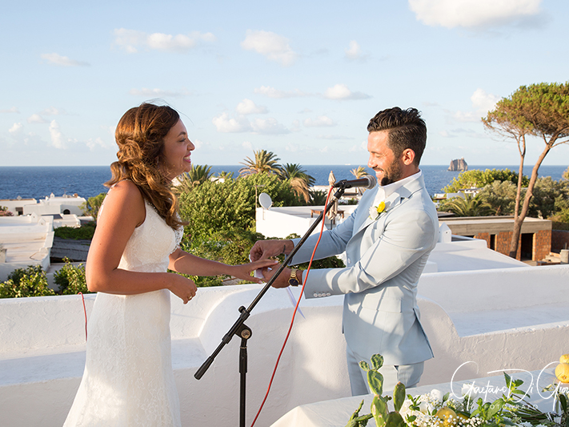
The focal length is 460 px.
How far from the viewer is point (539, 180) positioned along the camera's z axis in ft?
97.4

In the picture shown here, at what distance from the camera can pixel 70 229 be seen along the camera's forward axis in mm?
22542

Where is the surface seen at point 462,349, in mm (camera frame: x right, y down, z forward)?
(1341, 1022, 3477)

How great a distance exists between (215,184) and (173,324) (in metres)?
14.4

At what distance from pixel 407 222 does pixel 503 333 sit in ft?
7.33

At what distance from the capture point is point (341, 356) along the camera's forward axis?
318 cm

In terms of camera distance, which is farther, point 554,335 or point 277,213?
point 277,213

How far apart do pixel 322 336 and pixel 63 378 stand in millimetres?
1668

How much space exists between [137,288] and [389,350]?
113 cm

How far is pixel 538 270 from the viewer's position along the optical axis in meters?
4.75

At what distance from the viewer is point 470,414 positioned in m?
1.29

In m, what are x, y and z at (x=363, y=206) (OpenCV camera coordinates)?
(0.40, -0.04, 2.37)

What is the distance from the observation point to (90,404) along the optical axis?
6.15 feet

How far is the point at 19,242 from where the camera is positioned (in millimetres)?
18355

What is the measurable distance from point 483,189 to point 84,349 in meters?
30.2

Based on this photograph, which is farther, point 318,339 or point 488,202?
point 488,202

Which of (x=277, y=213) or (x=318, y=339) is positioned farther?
(x=277, y=213)

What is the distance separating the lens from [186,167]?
2017 millimetres

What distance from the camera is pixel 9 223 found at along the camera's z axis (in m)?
23.8

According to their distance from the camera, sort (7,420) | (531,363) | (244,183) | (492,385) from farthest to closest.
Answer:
(244,183) → (531,363) → (7,420) → (492,385)

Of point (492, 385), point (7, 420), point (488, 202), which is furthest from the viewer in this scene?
point (488, 202)

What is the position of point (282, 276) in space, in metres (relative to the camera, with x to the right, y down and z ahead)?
(-0.01, 0.30, 2.17)

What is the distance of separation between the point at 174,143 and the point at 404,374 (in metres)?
1.45
